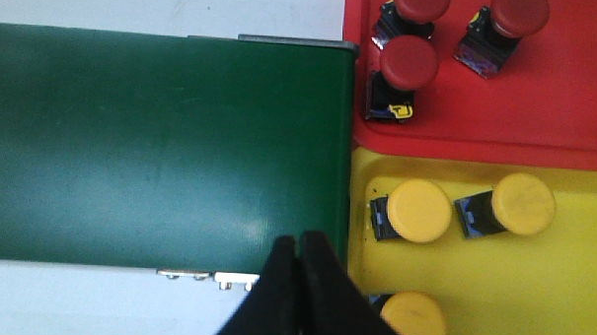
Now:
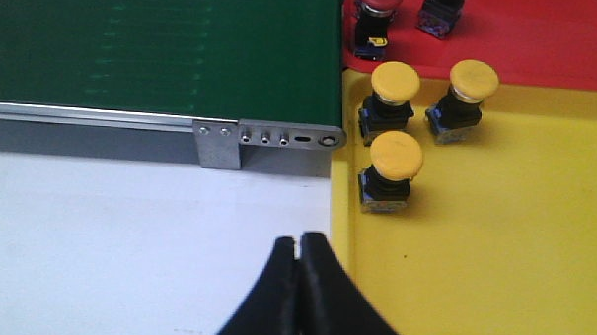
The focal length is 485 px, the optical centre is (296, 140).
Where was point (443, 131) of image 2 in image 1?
[474, 233]
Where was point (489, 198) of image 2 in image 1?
[521, 316]
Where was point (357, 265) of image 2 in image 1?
out of view
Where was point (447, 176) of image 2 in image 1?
[473, 286]
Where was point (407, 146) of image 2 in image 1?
[426, 321]
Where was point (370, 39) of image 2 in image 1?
[391, 107]
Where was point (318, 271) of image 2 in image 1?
on the gripper
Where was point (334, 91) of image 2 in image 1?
[337, 223]
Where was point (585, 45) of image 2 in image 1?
out of view
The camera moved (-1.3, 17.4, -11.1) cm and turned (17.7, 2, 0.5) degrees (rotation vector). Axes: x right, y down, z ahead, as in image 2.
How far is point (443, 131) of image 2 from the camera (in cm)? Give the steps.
In image 1: (474, 233)
Lens distortion: small
Corrected for the turn = (474, 233) rotated by (-17.7, -2, -0.5) degrees = (476, 400)
Shift in y = 400 - 131 = 269 px
Pixels from centre = 400 - 140 = 260 px
Depth = (focal length * move down - pixels from centre * move ahead) / shift = (485 * 17.4 - 260 * (-11.1)) / 269 = (8439 - (-2886)) / 269 = 11325 / 269 = 42.1 cm
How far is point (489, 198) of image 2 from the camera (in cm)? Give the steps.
In image 1: (521, 316)
Lens distortion: small
Corrected for the turn = (521, 316) rotated by (-17.7, -2, -0.5) degrees = (542, 506)
Shift in y = 506 - 198 = 308 px
Pixels from centre = 506 - 140 = 366 px
Depth = (focal length * move down - pixels from centre * move ahead) / shift = (485 * 17.4 - 366 * (-11.1)) / 308 = (8439 - (-4062.6)) / 308 = 12501.6 / 308 = 40.6 cm
